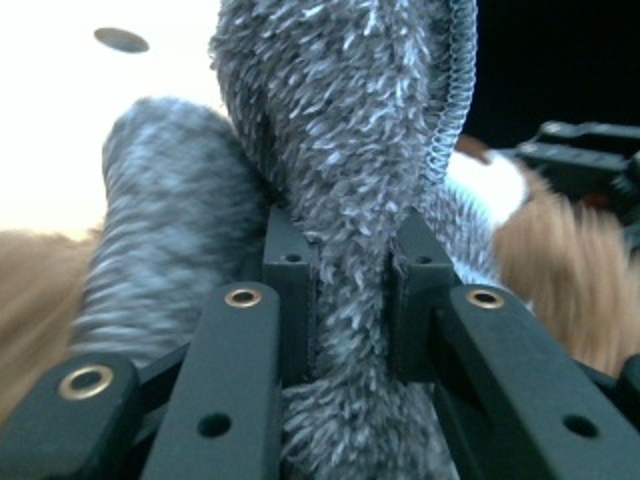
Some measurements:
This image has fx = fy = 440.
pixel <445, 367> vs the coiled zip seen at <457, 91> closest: pixel <445, 367>
